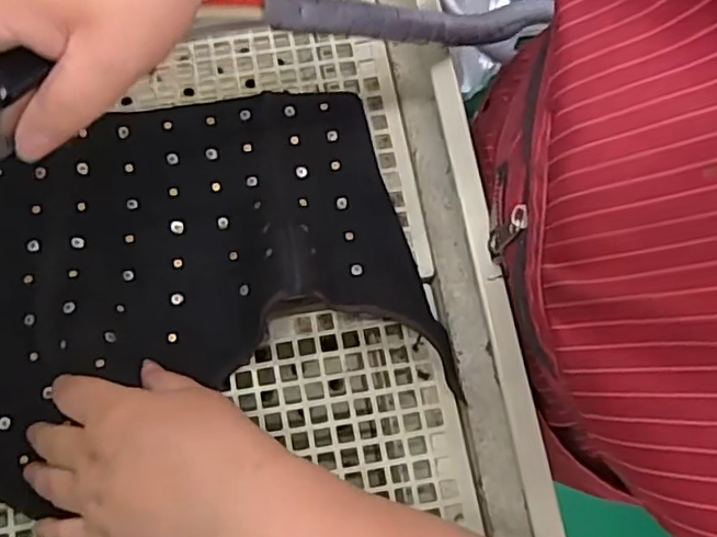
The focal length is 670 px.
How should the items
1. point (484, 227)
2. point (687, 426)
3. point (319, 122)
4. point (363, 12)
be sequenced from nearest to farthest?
point (687, 426), point (363, 12), point (484, 227), point (319, 122)

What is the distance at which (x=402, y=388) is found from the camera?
1.335 feet

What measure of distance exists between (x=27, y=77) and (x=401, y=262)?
242mm

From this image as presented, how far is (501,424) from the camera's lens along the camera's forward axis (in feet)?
1.33

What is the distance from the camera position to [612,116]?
23.6 centimetres

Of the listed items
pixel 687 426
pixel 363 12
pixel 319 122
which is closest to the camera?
pixel 687 426

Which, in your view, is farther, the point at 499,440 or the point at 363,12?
the point at 499,440

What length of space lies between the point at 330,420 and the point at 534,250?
180 millimetres

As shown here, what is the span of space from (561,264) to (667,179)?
0.05 m

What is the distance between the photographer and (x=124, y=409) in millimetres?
307

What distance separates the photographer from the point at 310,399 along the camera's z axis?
0.40m

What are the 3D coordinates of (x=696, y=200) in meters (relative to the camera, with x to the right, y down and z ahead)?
(0.100, -0.021, 0.214)

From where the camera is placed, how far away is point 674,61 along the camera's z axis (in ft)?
0.73

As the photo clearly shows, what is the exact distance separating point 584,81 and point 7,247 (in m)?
0.33

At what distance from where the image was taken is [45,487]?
0.33 m

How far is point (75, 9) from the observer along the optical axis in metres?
0.22

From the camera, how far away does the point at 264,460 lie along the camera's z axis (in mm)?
286

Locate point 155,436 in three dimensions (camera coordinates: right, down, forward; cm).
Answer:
(-9.3, 7.6, 29.5)

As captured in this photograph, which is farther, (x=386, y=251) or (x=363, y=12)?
(x=386, y=251)

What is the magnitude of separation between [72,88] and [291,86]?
0.22m

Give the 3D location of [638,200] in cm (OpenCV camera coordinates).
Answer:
(9.0, -2.2, 22.8)

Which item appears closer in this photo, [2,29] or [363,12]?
[2,29]

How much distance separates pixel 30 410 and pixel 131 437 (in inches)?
4.52
